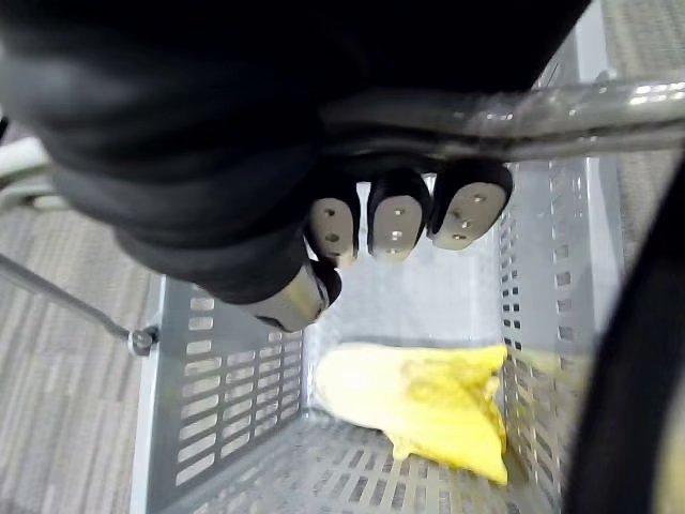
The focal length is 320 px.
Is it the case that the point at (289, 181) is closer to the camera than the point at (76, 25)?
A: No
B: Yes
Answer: A
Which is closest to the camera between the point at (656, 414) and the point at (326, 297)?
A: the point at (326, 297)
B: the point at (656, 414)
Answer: A
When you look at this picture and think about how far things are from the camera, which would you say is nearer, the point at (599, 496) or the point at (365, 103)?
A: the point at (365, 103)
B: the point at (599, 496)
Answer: A
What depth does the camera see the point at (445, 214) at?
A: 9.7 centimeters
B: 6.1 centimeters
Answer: A
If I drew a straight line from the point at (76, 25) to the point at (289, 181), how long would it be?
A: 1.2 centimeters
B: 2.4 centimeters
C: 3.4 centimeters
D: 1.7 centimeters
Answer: C
